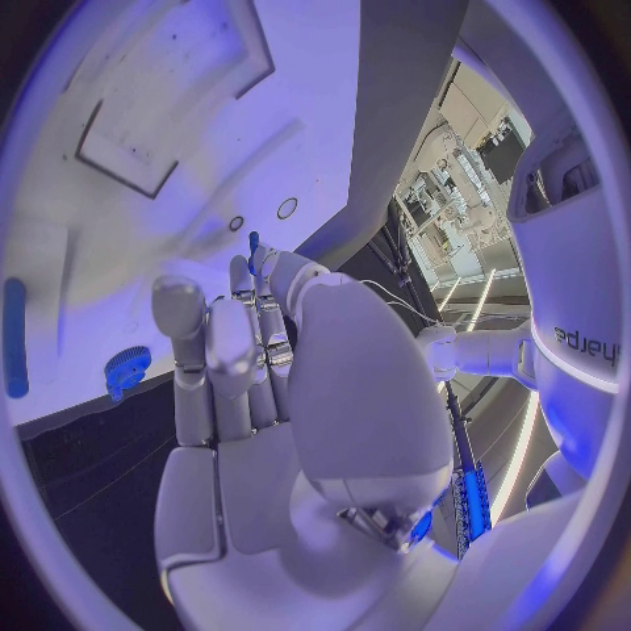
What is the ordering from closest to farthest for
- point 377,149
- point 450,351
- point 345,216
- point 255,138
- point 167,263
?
point 255,138, point 167,263, point 377,149, point 345,216, point 450,351

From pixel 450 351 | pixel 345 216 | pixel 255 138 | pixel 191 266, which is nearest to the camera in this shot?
pixel 255 138

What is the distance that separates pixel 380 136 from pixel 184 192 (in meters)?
0.200

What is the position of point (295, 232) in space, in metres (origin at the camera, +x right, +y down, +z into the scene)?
(-0.018, -0.083, 0.213)

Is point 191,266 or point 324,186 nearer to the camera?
point 191,266

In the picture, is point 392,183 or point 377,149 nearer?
point 377,149

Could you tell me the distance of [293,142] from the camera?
0.336 ft

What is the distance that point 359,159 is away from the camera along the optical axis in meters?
0.170

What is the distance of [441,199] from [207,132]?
374.5 cm

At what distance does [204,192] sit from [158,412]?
33.91 inches

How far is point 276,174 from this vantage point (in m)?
0.117

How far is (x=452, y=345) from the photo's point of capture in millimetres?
358

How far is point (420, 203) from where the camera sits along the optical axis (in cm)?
271.0

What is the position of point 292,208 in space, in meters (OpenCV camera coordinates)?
(-0.017, -0.086, 0.166)

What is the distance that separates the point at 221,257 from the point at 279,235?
7.0cm

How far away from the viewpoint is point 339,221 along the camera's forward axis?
29.0 cm

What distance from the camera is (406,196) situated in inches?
108.30

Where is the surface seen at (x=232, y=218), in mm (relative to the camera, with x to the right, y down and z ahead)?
(-59, -59, 122)

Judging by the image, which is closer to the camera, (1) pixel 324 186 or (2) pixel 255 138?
(2) pixel 255 138

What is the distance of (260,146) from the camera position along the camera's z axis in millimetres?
88

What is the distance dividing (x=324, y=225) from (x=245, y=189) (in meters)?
0.170

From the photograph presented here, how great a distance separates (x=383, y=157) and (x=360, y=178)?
0.042m

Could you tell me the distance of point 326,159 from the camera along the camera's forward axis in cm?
13.9
